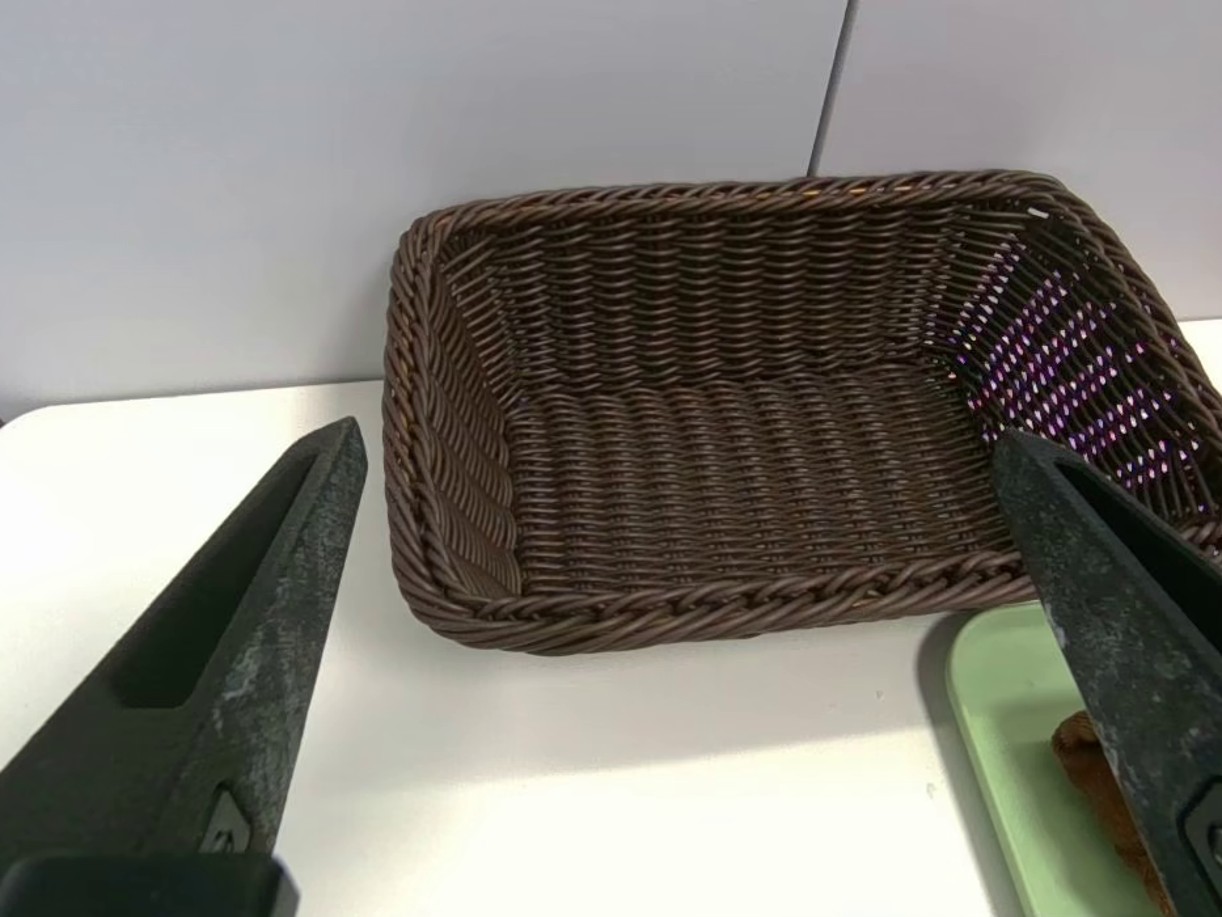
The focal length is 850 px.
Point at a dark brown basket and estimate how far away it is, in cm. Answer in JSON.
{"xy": [713, 371], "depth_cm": 41.8}
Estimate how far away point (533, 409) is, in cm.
40.6
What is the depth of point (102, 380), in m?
0.414
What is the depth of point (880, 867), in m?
0.305
